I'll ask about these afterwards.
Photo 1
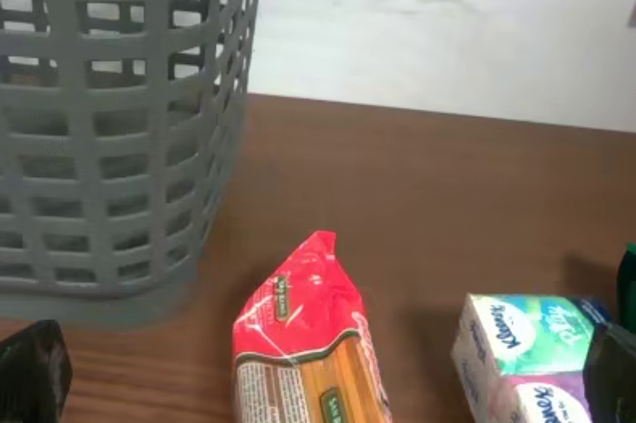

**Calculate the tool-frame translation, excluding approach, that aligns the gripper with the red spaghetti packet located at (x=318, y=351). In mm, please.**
left 5 mm, down 117 mm

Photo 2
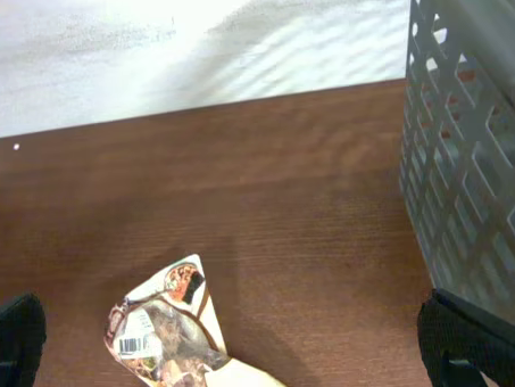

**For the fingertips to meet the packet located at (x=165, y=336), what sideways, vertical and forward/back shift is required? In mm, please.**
left 65 mm, down 188 mm, forward 158 mm

